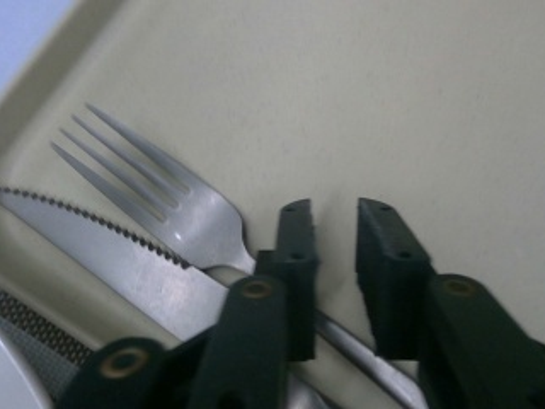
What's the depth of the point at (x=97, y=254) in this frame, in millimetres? 124mm
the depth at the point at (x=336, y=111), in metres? 0.129m
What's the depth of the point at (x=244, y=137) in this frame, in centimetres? 13.0cm
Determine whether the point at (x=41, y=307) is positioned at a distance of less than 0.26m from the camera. yes
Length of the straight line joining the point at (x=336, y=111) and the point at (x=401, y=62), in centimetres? 3.1cm
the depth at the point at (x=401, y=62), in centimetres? 13.0cm
